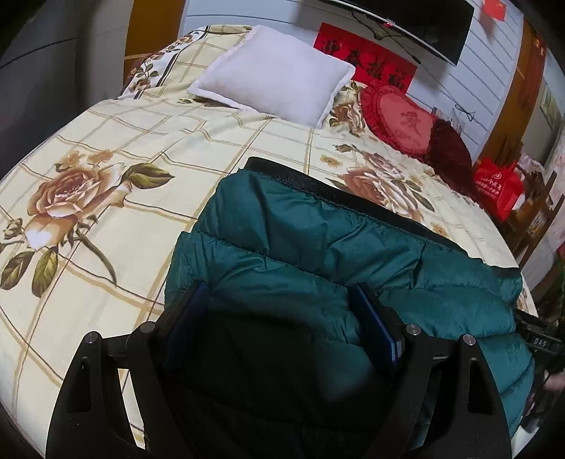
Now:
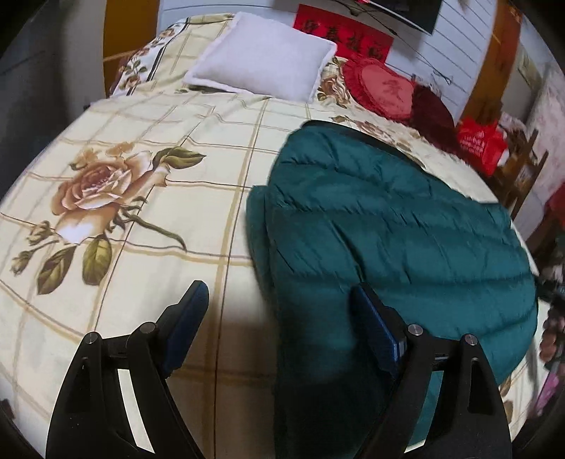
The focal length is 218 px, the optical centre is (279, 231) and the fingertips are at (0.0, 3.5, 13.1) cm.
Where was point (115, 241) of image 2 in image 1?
[62, 257]
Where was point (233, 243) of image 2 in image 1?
[162, 289]
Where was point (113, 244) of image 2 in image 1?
[60, 260]
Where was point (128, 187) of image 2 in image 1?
[90, 201]
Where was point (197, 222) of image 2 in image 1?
[135, 255]
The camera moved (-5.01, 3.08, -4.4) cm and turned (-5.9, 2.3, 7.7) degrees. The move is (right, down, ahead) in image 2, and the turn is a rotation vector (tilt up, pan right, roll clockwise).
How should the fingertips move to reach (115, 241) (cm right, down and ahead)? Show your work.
In image 1: (62, 257)
Lens distortion: too large to triangulate
Depth by eye ≈ 16.7 cm
Right of the camera ≈ -15.9 cm
Down from the camera ≈ 1.0 cm
From the fingertips = (right, down, depth) - fingertips = (-15.9, 1.0, 16.7) - (0.0, 3.5, 13.1) = (-15.9, -2.5, 3.6) cm
Between the fingers? no
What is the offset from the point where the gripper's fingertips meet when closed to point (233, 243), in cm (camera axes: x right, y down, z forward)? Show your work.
In image 1: (162, 289)
Lens distortion: too large to triangulate
Depth by eye ≈ 19.5 cm
Right of the camera = (x - centre x) * depth / focal length = (233 - 279) * 19.5 / 218 = -4.1 cm
Down from the camera = (y - centre y) * depth / focal length = (243 - 231) * 19.5 / 218 = 1.1 cm
From the fingertips = (right, down, depth) - fingertips = (-4.1, 1.1, 19.5) - (0.0, 3.5, 13.1) = (-4.1, -2.4, 6.4) cm
Between the fingers? no
